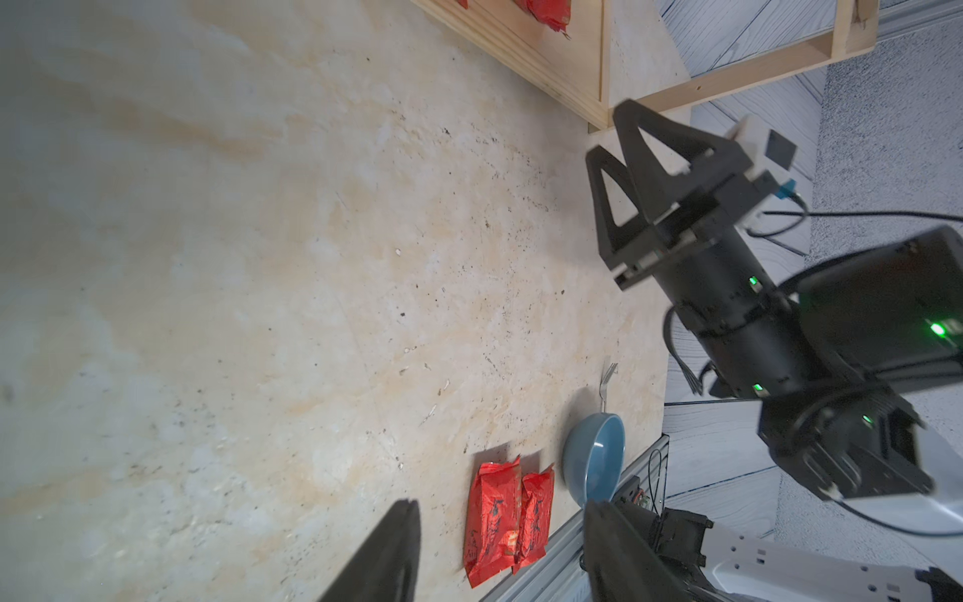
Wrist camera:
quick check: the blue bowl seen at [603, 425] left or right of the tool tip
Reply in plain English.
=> Relative to the gripper, the blue bowl is on the right.
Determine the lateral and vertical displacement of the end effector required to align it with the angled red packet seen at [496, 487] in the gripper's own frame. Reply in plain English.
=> To line the gripper up with the angled red packet seen at [496, 487] in its own frame, it should move 4 mm right and 173 mm down.
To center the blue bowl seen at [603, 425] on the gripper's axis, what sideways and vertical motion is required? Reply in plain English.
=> To center the blue bowl seen at [603, 425] on the tool axis, the gripper moves 133 mm right and 200 mm down.
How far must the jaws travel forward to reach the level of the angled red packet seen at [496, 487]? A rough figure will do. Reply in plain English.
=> In the gripper's forward direction, the gap from the tips to the angled red packet seen at [496, 487] measures 142 mm.
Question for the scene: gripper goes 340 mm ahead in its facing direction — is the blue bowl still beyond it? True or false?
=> false
